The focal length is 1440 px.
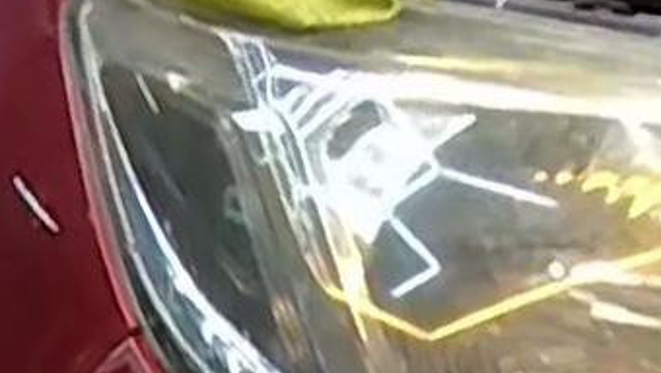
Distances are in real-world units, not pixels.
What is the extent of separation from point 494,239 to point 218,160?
0.435ft

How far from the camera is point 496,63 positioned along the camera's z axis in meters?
0.485

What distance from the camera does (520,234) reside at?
585 millimetres

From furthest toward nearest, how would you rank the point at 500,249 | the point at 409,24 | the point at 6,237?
the point at 6,237 → the point at 500,249 → the point at 409,24

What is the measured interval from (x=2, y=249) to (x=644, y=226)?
0.891 m

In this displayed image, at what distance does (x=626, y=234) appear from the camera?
1.957 feet

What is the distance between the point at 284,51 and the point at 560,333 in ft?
0.546

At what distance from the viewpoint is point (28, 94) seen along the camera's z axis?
1.218 metres

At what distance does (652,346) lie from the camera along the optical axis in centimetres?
59.6

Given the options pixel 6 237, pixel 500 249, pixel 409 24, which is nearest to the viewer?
pixel 409 24

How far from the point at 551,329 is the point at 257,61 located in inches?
6.57

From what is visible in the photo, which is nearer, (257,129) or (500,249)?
(257,129)

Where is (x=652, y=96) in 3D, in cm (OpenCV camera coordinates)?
(10.4, -3.0, 47.6)

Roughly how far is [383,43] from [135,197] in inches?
4.42

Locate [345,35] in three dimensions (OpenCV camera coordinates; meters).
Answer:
(0.005, -0.052, 0.495)

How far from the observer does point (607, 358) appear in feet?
1.907

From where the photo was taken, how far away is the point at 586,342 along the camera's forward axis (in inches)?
22.77

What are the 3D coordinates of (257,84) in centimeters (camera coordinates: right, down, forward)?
(-2.5, -3.5, 49.9)

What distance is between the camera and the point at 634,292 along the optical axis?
23.06 inches

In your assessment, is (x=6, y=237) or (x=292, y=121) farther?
(x=6, y=237)

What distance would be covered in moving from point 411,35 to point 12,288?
983mm

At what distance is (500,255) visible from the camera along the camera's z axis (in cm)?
58.8
